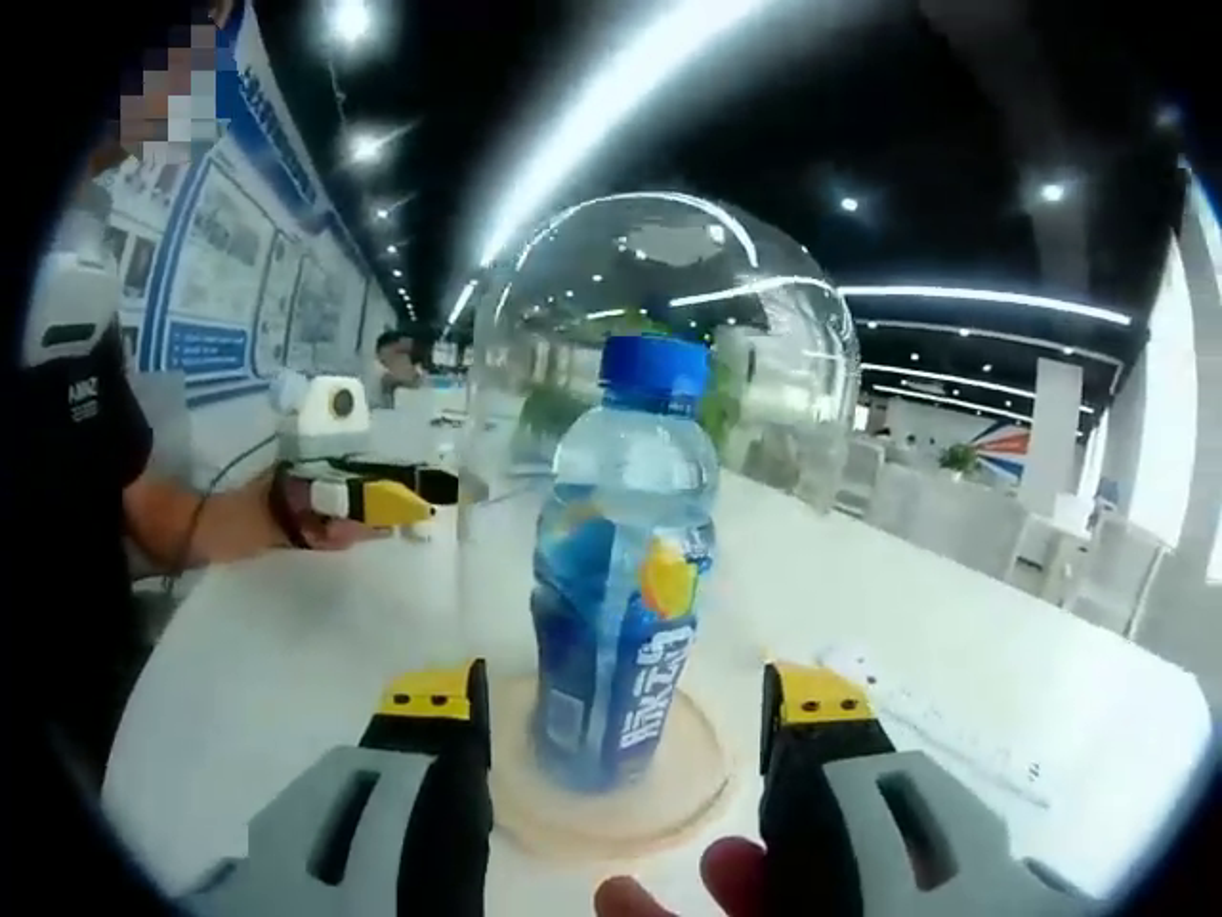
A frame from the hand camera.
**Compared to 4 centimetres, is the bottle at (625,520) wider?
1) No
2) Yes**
2

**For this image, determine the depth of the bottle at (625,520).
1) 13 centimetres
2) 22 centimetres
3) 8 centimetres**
1

